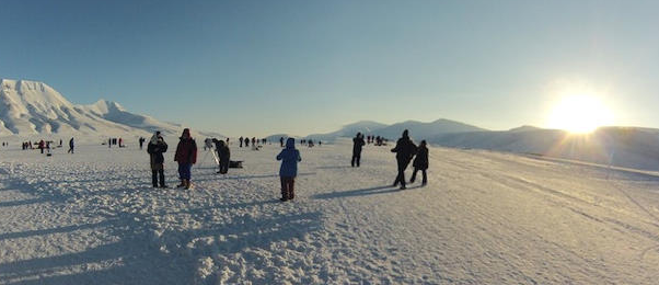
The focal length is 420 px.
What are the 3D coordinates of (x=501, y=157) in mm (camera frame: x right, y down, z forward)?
(13888, 1470, 41946)

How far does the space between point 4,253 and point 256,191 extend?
758 cm

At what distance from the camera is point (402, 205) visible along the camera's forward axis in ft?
37.5

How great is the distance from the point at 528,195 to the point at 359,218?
26.0 feet

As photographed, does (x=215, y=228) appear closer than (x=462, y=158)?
Yes

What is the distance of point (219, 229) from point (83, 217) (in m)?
3.38

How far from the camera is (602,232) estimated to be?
1023 cm

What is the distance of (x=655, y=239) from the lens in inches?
399

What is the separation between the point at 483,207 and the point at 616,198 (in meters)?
7.14

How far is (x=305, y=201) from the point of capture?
445 inches

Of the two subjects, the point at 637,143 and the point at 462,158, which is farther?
the point at 637,143

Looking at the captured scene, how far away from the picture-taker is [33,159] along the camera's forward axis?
82.8 feet

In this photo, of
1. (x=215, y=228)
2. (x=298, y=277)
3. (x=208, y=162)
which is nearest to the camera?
(x=298, y=277)

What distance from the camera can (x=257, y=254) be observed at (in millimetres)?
6501

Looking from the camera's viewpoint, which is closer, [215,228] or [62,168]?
[215,228]

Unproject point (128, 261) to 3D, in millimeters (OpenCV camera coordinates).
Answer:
(-3109, 1843, 5822)

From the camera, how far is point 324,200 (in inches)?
460

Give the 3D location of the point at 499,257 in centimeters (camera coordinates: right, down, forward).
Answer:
(246, 181, 740)

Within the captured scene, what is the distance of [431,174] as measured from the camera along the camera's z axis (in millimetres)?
19909

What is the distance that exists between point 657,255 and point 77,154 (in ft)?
115

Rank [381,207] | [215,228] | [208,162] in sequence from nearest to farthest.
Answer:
[215,228] → [381,207] → [208,162]

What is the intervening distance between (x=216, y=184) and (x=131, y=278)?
857cm

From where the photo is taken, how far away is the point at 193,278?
540 cm
